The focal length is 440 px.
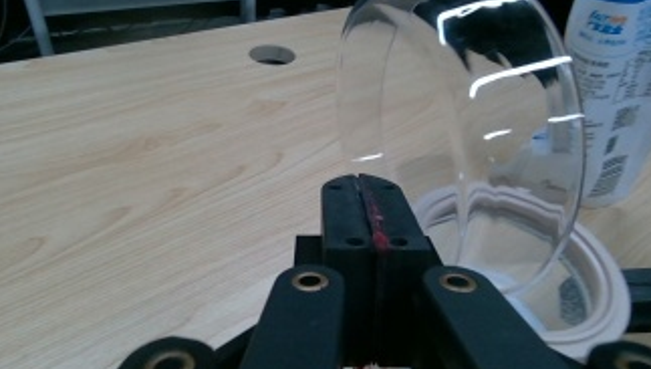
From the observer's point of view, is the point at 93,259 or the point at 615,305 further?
the point at 93,259

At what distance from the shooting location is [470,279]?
73 millimetres

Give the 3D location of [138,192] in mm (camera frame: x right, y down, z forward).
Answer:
(-124, 5, 286)

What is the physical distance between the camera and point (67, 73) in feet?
1.269

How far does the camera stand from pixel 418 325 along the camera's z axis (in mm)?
77

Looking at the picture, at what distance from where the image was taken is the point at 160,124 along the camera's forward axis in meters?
0.346

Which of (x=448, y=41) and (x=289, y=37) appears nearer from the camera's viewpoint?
(x=448, y=41)

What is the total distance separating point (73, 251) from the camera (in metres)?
0.244

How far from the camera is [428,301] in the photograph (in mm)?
70

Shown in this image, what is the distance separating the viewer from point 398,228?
0.086m

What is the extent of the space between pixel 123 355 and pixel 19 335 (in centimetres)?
5.2

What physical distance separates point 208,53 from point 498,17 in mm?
393

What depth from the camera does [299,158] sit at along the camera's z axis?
336mm

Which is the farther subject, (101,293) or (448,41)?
(101,293)

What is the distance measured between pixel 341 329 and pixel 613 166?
0.315m

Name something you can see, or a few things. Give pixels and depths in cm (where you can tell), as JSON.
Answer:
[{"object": "lid", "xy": [462, 128]}, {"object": "pouch", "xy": [639, 57], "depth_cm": 26.4}]

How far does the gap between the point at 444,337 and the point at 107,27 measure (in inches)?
67.93

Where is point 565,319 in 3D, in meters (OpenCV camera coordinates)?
(0.092, 0.052, 0.169)
